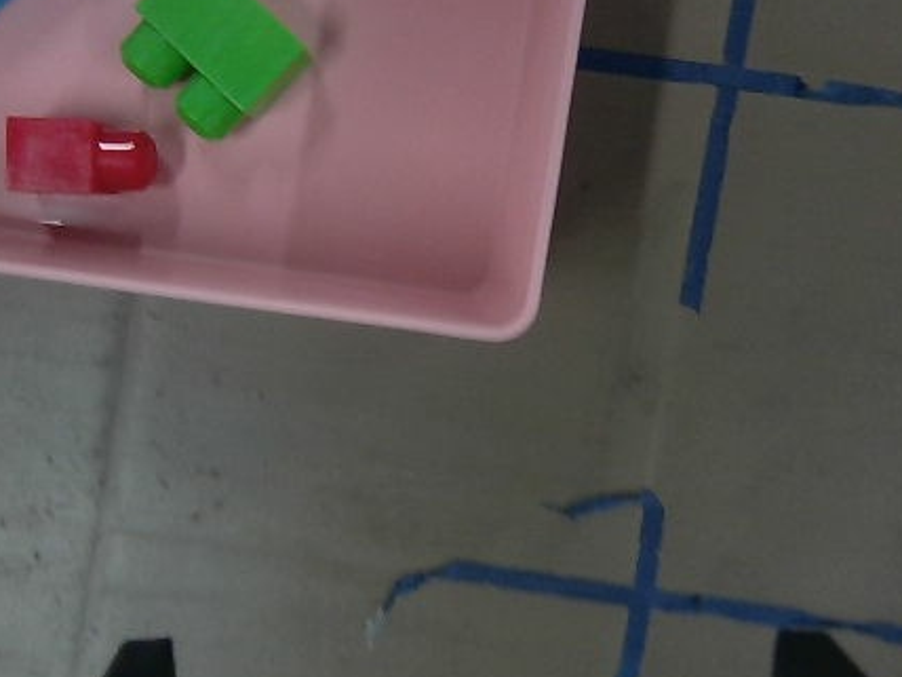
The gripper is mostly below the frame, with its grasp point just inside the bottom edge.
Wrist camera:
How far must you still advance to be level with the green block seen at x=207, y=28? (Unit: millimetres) Something like 256 millimetres.
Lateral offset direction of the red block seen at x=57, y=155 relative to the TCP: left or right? Confirmed: left.
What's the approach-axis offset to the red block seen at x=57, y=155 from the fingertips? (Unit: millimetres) The red block seen at x=57, y=155 is 257 millimetres ahead.
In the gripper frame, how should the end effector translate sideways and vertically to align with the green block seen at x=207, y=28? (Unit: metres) You'd move 0.090 metres left and 0.142 metres up.
